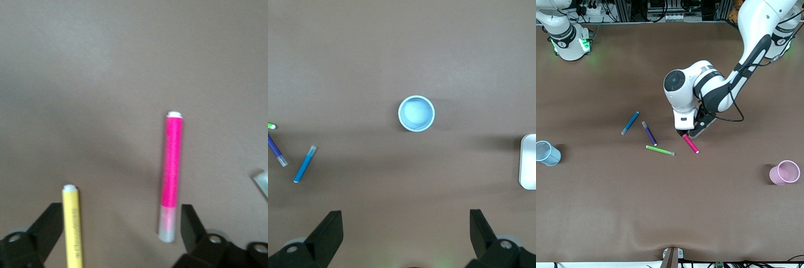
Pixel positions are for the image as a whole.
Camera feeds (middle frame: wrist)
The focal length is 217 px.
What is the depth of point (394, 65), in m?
0.609
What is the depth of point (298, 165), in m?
0.666
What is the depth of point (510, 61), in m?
0.597
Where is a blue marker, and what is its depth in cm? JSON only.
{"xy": [305, 163], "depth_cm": 65.4}
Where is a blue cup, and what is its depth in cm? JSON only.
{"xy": [417, 113], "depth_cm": 62.1}
